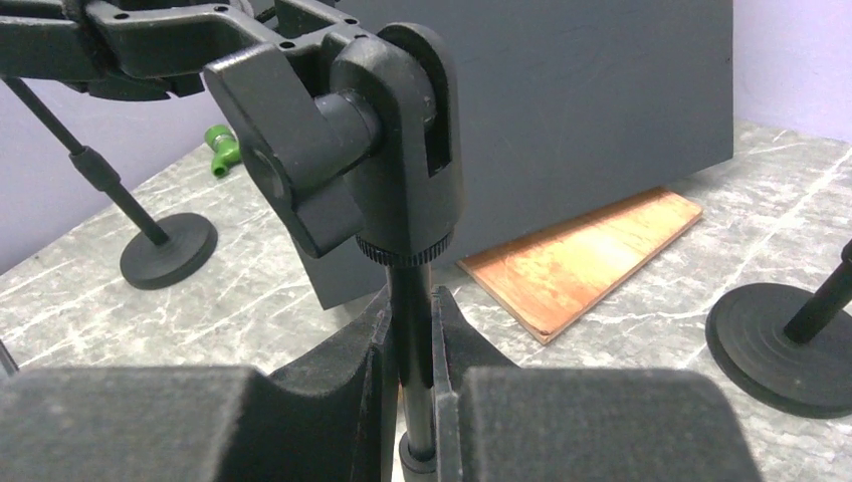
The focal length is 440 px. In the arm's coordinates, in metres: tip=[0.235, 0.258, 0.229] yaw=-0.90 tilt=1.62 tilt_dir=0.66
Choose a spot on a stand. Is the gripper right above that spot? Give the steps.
Stand: at (779, 328)
Spot straight below the gripper: (417, 293)
Gap right in the image ≈ 0.243 m
Gap up in the image ≈ 0.089 m (measured in the arm's xy plane; from this camera angle, the point appears below the landing spot)
Image right, in the arm's axes = (cos(yaw), sin(yaw)) = (cos(-0.90), sin(-0.90)) = (0.622, -0.783)
Image up, in the arm's axes = (-sin(yaw), cos(yaw)) = (0.783, 0.622)
Move = gap right × image right + gap up × image up = 0.243 × (0.622, -0.783) + 0.089 × (0.783, 0.622) = (0.221, -0.135) m
New position = tip + move = (0.235, 0.258) + (0.221, -0.135) = (0.456, 0.123) m
Length of the move = √(0.221² + (-0.135)²) = 0.259 m
Lined up (within 0.02 m)? 0.259 ≥ 0.02, so no
